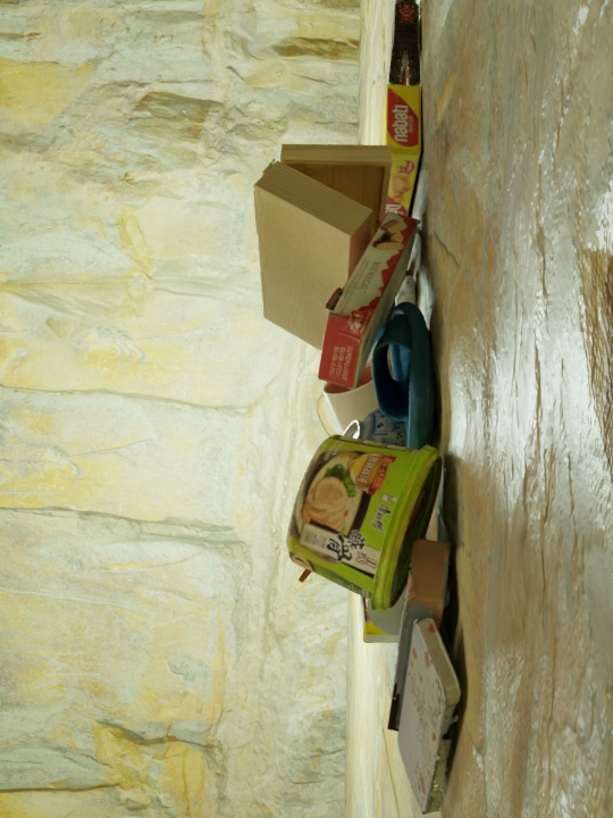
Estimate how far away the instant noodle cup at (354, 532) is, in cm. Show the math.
Endpoints: (429, 446), (370, 608)
True size ≈ 14.8 cm
Size in the image = √((429 − 370)² + (608 − 446)²) = 172 px
Focal length ≈ 1040 px
Distance = focal length × true size / size in the image = 1040 × 14.8 / 172 = 89.5 cm
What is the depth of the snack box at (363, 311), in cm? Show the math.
Endpoints: (399, 214), (328, 384)
True size ≈ 18.8 cm
Size in the image = √((399 − 328)² + (384 − 214)²) = 184 px
Distance = focal length × true size / size in the image = 1040 × 18.8 / 184 = 106.3 cm
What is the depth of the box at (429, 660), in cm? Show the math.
Endpoints: (448, 543), (416, 803)
True size ≈ 21.9 cm
Size in the image = √((448 − 416)² + (803 − 543)²) = 262 px
Distance = focal length × true size / size in the image = 1040 × 21.9 / 262 = 86.9 cm
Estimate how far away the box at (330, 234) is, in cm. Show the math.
Endpoints: (384, 145), (294, 336)
True size ≈ 24.4 cm
Size in the image = √((384 − 294)² + (336 − 145)²) = 211 px
Distance = focal length × true size / size in the image = 1040 × 24.4 / 211 = 120.3 cm
